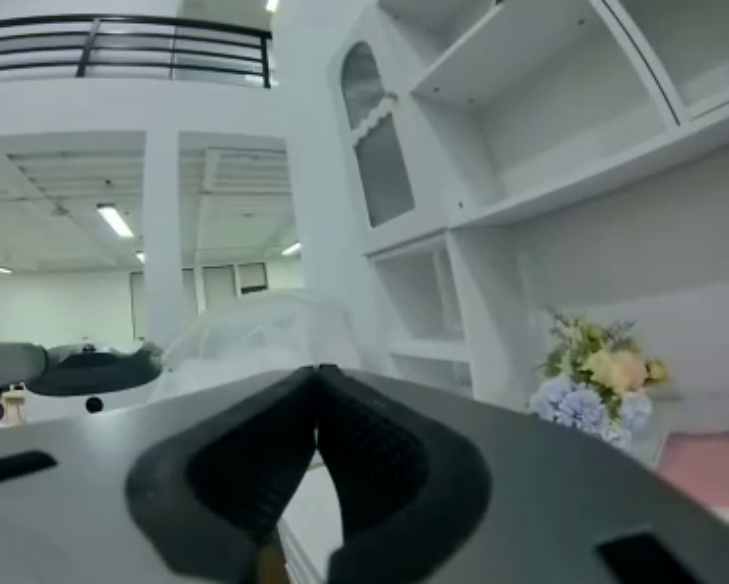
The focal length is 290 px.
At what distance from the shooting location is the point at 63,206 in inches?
87.62

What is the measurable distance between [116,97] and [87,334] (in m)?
4.514

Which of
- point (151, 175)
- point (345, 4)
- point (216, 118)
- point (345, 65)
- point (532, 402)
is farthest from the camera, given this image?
point (216, 118)

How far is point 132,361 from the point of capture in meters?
0.782

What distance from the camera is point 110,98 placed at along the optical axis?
1.199 meters

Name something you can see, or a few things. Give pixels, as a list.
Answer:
- pack [255, 332]

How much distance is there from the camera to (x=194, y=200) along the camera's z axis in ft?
9.408

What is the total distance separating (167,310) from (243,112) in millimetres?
1431

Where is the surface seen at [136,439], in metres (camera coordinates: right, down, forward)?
(-0.049, 0.036, 0.055)

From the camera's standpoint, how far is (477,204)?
61.9cm

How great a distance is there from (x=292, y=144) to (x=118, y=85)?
50.97 inches

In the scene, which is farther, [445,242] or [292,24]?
[292,24]

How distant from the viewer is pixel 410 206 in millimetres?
624

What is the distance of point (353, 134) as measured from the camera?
73.6 cm

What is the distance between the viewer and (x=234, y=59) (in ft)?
6.204

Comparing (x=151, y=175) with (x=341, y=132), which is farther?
(x=151, y=175)

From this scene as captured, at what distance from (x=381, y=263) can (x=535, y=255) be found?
383 mm

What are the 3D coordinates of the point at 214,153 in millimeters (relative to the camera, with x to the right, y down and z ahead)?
(-1177, -1051, 1949)
